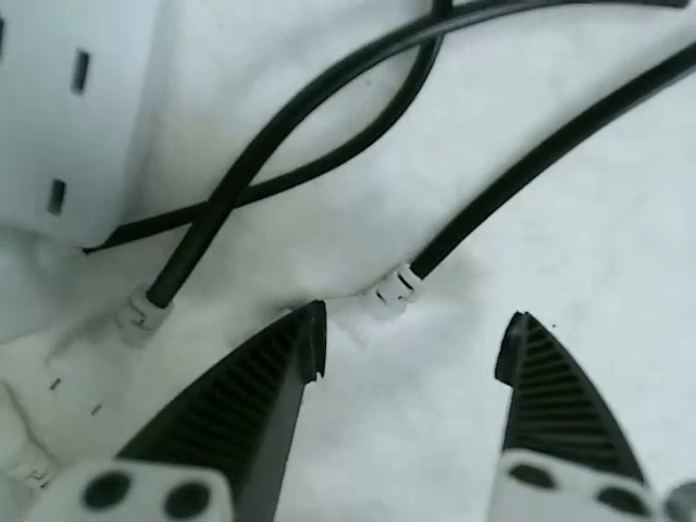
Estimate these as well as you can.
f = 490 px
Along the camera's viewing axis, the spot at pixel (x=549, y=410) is 0.09 meters out.
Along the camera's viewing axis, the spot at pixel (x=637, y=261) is 0.12 meters out.
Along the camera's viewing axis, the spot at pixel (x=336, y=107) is 0.09 meters out.
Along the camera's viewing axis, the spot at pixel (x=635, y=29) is 0.09 meters out.
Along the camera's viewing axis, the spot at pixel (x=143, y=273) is 0.12 meters out.
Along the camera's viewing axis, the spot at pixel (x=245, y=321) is 0.13 meters out.
